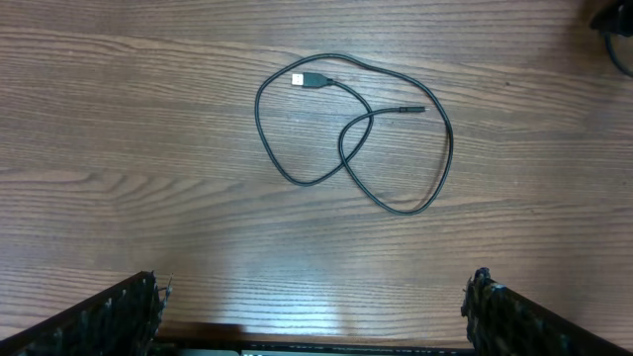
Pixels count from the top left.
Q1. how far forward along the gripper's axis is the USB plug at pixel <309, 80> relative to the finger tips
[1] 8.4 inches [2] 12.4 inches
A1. [2]

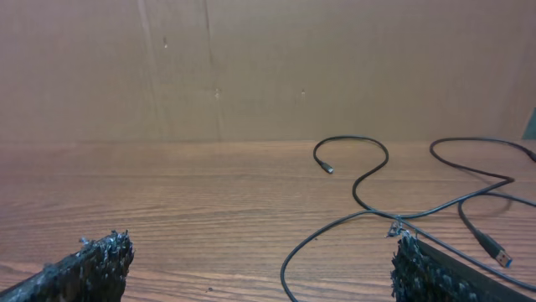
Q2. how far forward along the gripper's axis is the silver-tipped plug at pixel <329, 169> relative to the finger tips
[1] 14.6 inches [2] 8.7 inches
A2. [1]

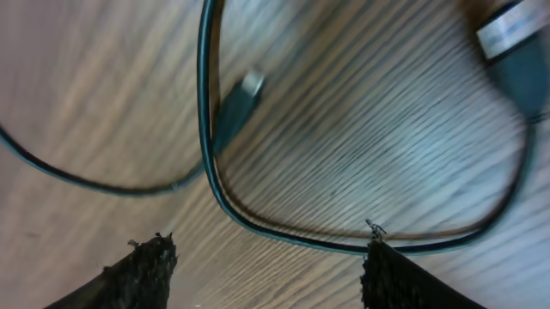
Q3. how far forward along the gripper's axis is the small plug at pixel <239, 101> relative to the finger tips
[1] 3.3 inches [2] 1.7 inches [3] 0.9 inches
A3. [2]

